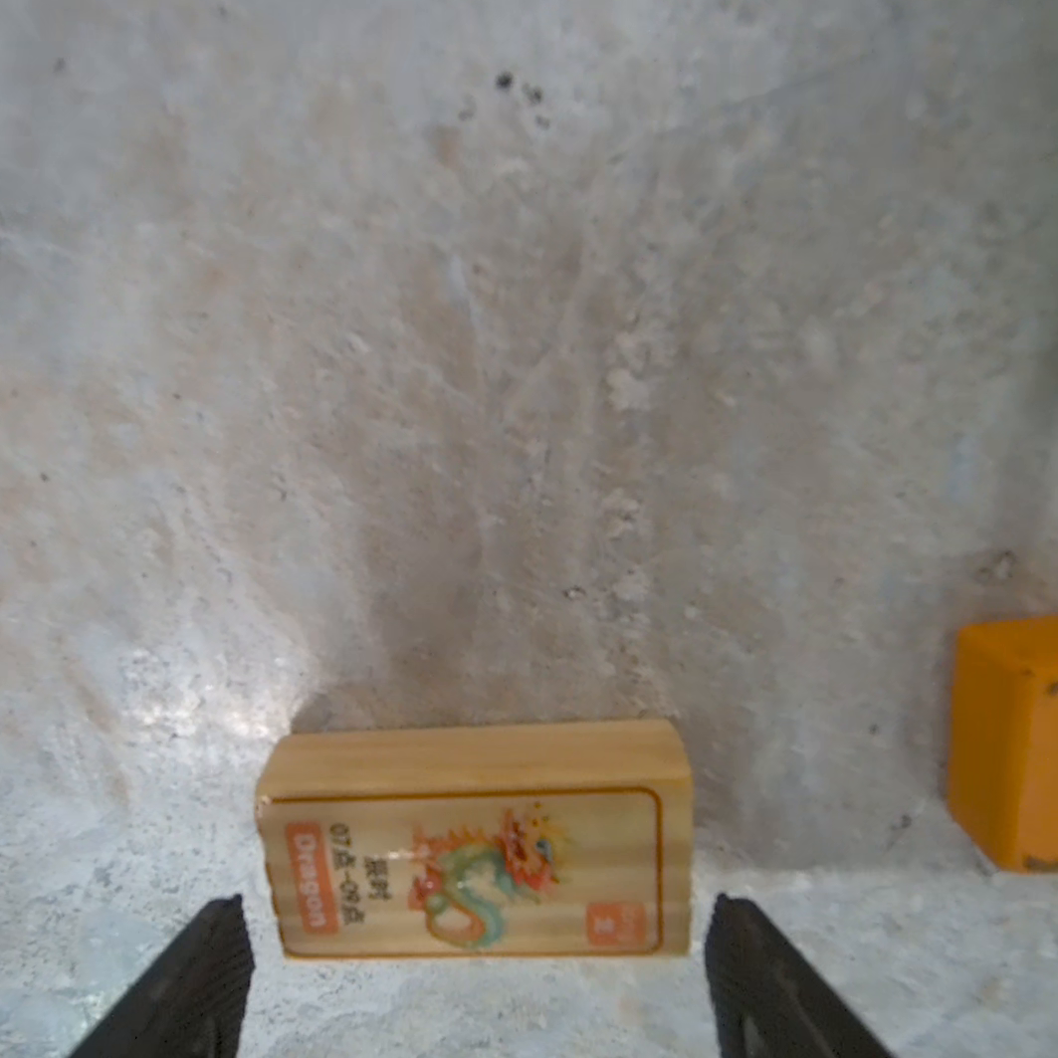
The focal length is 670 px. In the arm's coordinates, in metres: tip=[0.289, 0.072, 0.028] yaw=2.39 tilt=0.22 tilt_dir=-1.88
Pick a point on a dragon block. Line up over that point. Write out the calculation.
Dragon block: at (476, 822)
Where the gripper would land: (466, 936)
Offset right in the image ≈ 0.001 m
Offset up in the image ≈ 0.018 m
Image right, in the arm's axes = (cos(yaw), sin(yaw)) = (cos(2.39), sin(2.39)) = (-0.731, 0.683)
Image up, in the arm's axes = (-sin(yaw), cos(yaw)) = (-0.683, -0.731)
Move = offset right × image right + offset up × image up = 0.001 × (-0.731, 0.683) + 0.018 × (-0.683, -0.731) = (-0.013, -0.012) m
New position = tip + move = (0.289, 0.072) + (-0.013, -0.012) = (0.276, 0.060) m
Distance to move = √((-0.013)² + (-0.012)²) = 0.018 m
Lined up before the move (within 0.02 m)? 0.018 < 0.02, so yes
